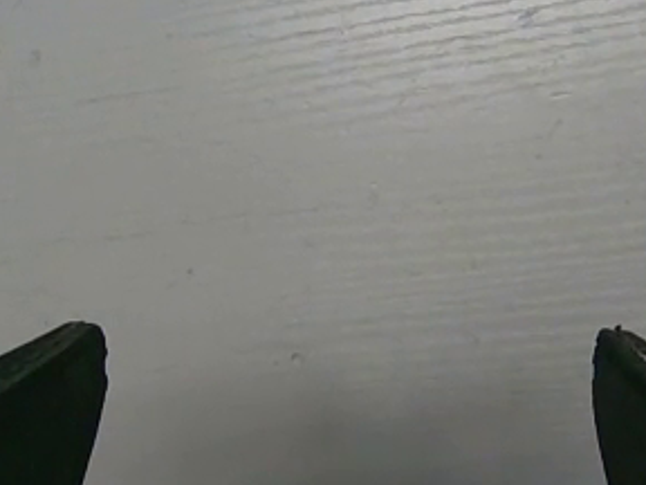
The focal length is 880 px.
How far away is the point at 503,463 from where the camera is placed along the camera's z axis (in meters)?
0.267

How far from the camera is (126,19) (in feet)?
0.901

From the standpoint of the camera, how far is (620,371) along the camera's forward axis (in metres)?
0.129

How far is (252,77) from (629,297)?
131 mm

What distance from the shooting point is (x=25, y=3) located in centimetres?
27.9

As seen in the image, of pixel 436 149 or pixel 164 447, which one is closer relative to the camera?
pixel 436 149

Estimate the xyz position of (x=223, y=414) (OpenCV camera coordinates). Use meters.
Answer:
(-0.031, 0.054, 0.279)

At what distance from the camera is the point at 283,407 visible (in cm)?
27.6

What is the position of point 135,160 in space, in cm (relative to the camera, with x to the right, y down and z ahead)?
(-5.8, -2.5, 27.8)

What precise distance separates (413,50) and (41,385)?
170mm

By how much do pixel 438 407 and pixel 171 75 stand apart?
131 millimetres

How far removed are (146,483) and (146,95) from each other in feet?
0.403

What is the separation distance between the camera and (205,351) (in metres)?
0.279

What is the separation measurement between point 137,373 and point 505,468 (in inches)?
4.67

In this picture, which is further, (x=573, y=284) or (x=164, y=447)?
(x=164, y=447)

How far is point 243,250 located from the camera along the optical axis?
27.4 centimetres

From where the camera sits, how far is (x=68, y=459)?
0.448 ft

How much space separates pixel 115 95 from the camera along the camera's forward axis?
27.7 centimetres

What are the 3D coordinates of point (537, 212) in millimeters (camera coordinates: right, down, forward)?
(64, -9, 260)

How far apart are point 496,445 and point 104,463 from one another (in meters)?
0.125
